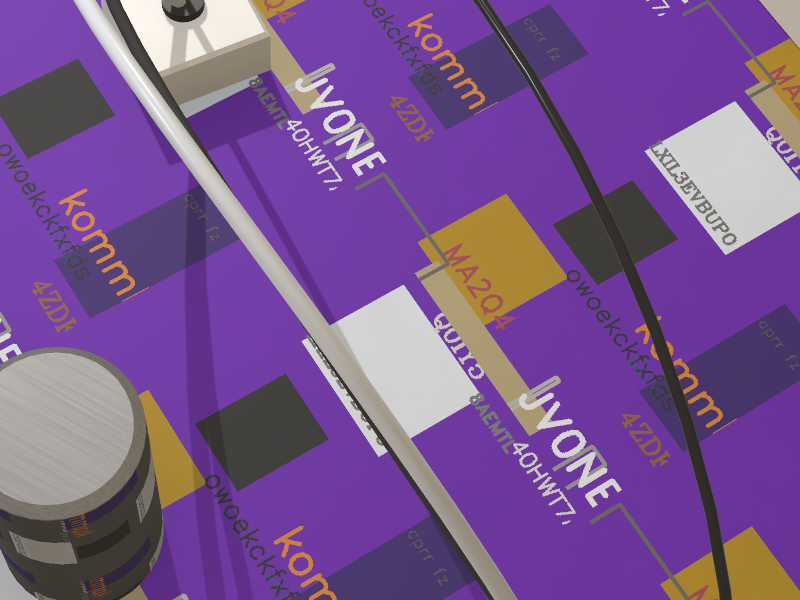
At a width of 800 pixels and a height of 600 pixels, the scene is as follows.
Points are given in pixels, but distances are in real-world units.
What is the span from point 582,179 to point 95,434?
0.218 meters

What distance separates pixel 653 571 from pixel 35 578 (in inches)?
9.99

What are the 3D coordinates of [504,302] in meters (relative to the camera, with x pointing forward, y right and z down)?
(0.826, 0.046, 0.001)

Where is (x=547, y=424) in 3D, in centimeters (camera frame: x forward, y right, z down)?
(80.2, 6.4, 5.4)

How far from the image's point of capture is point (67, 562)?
69.4 cm

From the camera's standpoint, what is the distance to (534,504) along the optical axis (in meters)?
0.786

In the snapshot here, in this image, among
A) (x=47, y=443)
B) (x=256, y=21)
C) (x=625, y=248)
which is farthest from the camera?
(x=256, y=21)

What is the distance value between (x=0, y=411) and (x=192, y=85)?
23.7 cm

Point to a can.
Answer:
(75, 477)

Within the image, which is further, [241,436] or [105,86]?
[105,86]

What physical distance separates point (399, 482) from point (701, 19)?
28.0cm

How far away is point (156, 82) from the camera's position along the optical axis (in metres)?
0.625

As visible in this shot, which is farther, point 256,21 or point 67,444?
point 256,21

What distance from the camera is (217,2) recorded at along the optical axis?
2.776 ft

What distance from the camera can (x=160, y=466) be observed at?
0.784m

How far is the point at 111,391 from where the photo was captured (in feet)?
2.185

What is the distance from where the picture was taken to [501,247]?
2.748ft

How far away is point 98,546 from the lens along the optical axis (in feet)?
2.254
